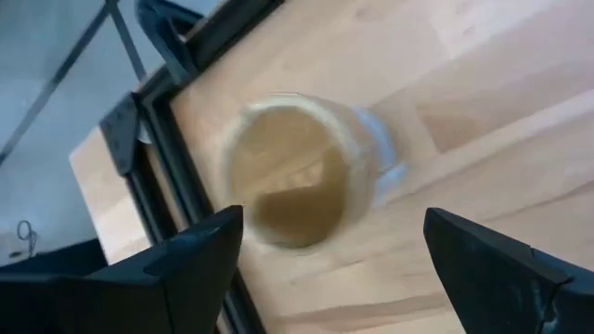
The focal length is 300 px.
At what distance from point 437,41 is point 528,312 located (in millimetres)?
154

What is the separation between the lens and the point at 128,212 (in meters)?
0.326

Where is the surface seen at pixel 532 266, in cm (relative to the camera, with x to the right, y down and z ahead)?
(4.9, 2.0, 6.3)

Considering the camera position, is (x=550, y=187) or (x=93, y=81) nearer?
(x=550, y=187)

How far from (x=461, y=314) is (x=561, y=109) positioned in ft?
0.428

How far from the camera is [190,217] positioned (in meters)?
0.263

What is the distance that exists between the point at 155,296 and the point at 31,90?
2.653 metres

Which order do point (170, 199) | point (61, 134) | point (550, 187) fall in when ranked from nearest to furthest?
1. point (550, 187)
2. point (170, 199)
3. point (61, 134)

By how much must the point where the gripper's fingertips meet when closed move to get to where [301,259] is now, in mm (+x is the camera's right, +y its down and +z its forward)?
(-9, 49, 120)

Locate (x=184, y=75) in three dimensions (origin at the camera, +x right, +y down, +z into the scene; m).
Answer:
(-0.089, -0.073, 0.230)

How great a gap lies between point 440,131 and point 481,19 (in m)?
0.063

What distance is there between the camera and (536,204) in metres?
0.159

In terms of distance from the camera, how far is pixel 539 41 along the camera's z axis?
0.151 m

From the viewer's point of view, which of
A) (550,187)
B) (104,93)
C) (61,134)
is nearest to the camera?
(550,187)

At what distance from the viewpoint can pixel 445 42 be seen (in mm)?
169

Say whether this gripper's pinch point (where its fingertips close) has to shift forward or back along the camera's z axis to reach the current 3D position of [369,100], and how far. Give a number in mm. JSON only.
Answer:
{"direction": "forward", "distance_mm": 82}

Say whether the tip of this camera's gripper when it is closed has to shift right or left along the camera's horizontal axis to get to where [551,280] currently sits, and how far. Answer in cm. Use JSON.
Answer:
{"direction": "right", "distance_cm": 3.9}

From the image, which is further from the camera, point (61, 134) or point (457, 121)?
point (61, 134)

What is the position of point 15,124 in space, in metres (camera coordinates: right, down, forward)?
(-2.039, -0.327, 2.133)

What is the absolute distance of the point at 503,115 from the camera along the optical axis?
6.36 inches

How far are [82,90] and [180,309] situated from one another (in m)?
2.097

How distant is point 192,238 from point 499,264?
0.247 feet

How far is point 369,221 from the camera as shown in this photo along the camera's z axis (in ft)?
0.660

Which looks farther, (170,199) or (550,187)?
(170,199)

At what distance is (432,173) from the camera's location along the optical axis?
18.0cm

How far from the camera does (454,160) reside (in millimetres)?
174

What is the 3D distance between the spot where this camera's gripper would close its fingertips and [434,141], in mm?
104
